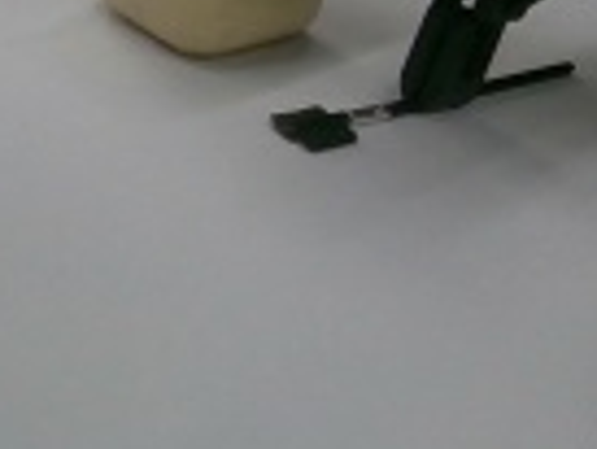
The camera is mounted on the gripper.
Which is more close to camera, the spot at (372,58) or the spot at (80,163)?
The spot at (80,163)
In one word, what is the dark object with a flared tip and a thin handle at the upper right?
Brush
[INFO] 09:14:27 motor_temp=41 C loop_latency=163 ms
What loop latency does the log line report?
163 ms
How far is it from the spot at (224,67) over to the spot at (320,54)?
2.0 in
Give the depth of the brush near (320,124) relative to the camera.
14.6 in
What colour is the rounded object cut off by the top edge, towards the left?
It is cream or beige.
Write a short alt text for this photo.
A black gripper and a dark brush-like tool over a plain pale surface, with a cream-coloured object partly in view.
Quick check: how far is the spot at (80,163) from the brush near (320,124)?
3.9 in
